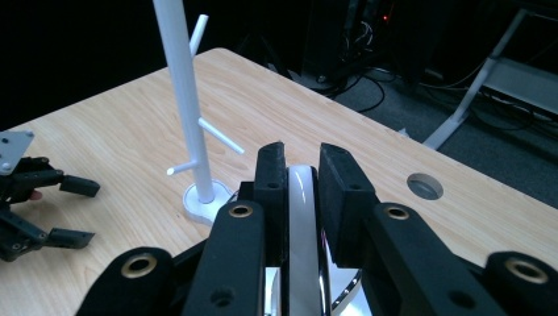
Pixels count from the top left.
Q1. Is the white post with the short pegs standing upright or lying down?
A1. Standing upright

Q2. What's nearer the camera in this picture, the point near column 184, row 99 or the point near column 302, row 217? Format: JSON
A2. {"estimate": "point near column 302, row 217"}

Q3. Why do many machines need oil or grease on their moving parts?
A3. Lubrication reduces friction and wear so the parts move smoothly and last longer.

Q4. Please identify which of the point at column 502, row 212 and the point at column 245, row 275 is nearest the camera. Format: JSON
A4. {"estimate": "point at column 245, row 275"}

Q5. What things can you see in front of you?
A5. I can see a wooden table, a white post with pegs, black gripper fingers, part of another gripper on the left, a glossy white object between my fingers, and some cables on the floor.

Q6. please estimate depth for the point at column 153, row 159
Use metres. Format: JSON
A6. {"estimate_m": 0.422}

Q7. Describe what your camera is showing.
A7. My black gripper fingers are around a glossy white object above a light wooden table, with a white pegged post nearby and another black gripper at the left edge.

